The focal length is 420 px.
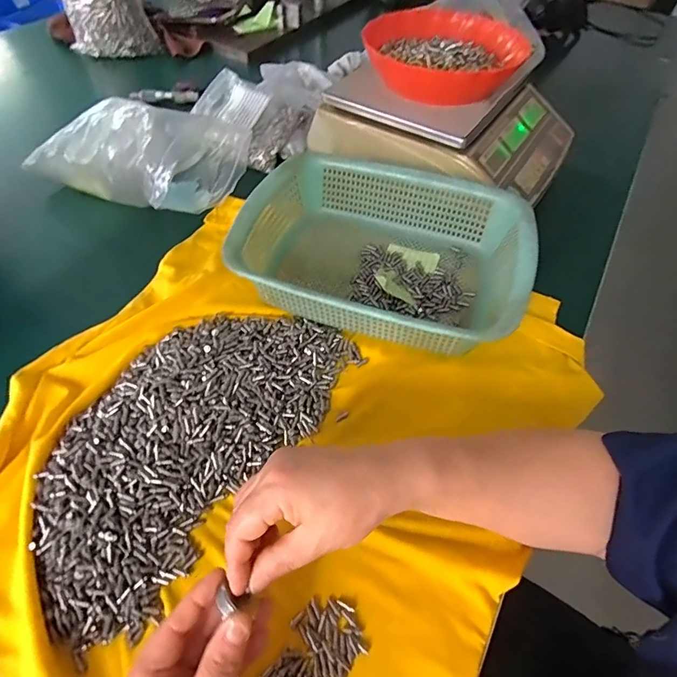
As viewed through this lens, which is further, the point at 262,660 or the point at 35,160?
the point at 35,160

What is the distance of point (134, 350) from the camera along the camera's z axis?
1.376ft

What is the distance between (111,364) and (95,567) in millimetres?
181

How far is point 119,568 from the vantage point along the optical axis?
0.31 meters

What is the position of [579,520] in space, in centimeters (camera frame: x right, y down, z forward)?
(16.7, 12.6, 29.2)

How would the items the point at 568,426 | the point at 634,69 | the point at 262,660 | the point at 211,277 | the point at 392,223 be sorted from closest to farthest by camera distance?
the point at 262,660, the point at 568,426, the point at 211,277, the point at 392,223, the point at 634,69

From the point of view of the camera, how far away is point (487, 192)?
0.48 m

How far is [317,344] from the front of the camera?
0.44m

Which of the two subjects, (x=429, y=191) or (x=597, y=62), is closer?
(x=429, y=191)

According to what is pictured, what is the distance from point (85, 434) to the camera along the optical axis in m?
0.35

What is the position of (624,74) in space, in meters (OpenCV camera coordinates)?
(0.753, -0.696, 1.108)

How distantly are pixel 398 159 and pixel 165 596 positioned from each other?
53.5 centimetres

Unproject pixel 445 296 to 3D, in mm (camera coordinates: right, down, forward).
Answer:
(122, -47, 478)

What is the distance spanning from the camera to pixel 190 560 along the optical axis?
1.050ft

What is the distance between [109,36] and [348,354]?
83.5 cm

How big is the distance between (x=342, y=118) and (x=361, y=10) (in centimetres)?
94.4

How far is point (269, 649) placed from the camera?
11.47 inches

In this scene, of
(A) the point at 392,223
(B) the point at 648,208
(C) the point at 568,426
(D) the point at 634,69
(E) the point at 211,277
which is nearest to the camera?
(C) the point at 568,426

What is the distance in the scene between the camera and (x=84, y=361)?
0.41 m

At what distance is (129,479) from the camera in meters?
0.34

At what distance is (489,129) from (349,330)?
13.50 inches

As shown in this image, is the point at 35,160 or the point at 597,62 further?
the point at 597,62

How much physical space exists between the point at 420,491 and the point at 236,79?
69.4 cm
